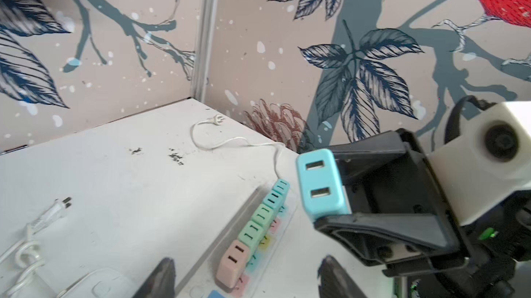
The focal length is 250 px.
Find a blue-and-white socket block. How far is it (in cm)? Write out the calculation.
Position in the image: (317, 168)
Opposite edges: (300, 190), (341, 179)
Apparent size = √((341 − 300)² + (190 − 179)²) = 42 px
Real size ≈ 2.6 cm
Distance from the camera = focal length × real size ÷ apparent size = 250 × 2.6 ÷ 42 = 15.5 cm
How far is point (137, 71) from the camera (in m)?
0.711
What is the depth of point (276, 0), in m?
0.684
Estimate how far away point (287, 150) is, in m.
0.730
